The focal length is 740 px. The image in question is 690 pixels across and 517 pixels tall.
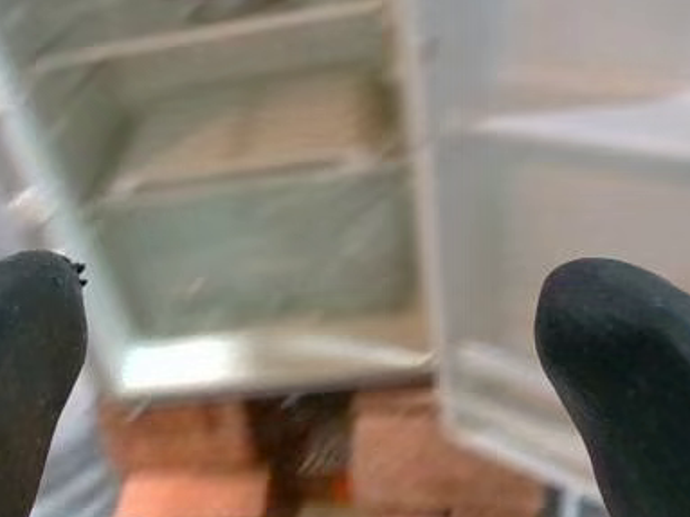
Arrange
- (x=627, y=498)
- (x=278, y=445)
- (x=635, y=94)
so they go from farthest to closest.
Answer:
(x=278, y=445), (x=635, y=94), (x=627, y=498)

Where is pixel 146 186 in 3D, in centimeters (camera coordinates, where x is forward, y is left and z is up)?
(84.9, 23.4, 8.5)

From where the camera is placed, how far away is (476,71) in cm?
55.6

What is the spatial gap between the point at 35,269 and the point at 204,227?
0.807 meters

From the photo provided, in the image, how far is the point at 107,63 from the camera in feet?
3.122

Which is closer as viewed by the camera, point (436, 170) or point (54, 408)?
point (54, 408)

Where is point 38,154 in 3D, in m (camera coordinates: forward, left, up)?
(0.763, 0.330, 0.113)

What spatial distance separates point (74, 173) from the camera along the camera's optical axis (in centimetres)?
83.7

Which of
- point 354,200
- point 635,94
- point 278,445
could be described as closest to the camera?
point 635,94

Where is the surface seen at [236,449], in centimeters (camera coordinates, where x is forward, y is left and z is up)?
(99.1, 14.8, -25.8)

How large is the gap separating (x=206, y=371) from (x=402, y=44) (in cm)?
53.3

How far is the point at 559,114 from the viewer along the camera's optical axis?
53.2 cm

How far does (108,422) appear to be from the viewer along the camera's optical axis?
37.91 inches

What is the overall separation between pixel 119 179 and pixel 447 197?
0.440 meters

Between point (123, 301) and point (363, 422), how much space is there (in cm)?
33.8

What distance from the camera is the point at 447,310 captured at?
0.667 meters

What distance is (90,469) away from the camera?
1.121 m

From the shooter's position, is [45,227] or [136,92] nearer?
[45,227]

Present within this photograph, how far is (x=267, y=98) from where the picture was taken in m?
0.967

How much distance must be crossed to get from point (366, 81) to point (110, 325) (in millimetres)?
451

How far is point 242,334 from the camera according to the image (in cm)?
96.5

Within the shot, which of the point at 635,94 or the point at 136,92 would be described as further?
the point at 136,92

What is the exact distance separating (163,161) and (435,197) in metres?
0.410
